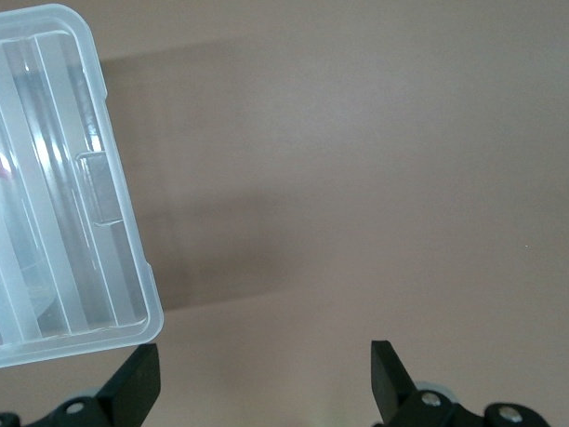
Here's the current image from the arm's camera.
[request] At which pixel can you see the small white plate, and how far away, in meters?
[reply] I'd need a view that shows the small white plate, and this one doesn't.
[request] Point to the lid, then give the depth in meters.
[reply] [55, 179], 0.50 m
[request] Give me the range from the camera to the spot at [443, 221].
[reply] Depth: 0.61 m.
